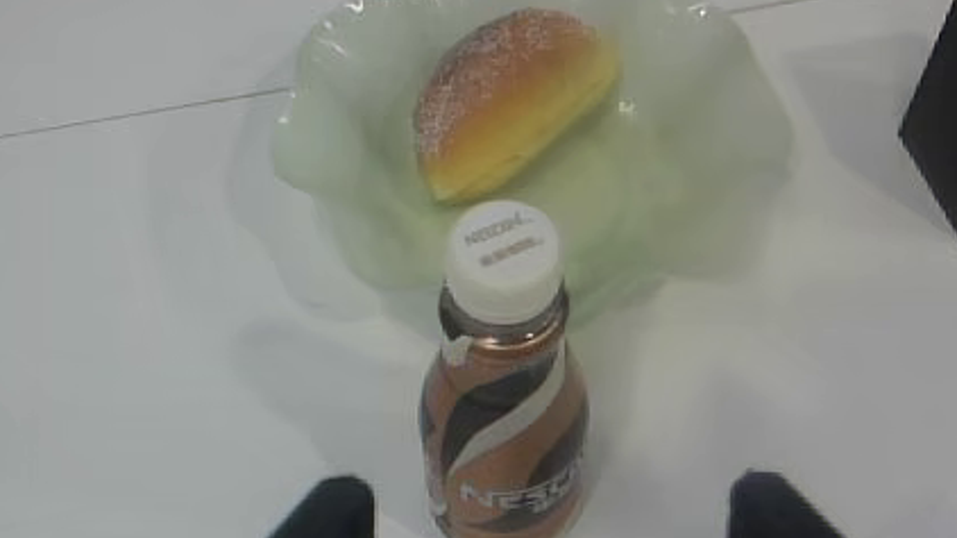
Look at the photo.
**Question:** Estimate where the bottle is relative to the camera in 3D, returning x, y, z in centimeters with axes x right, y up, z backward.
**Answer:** [-0.7, -4.1, -33.0]

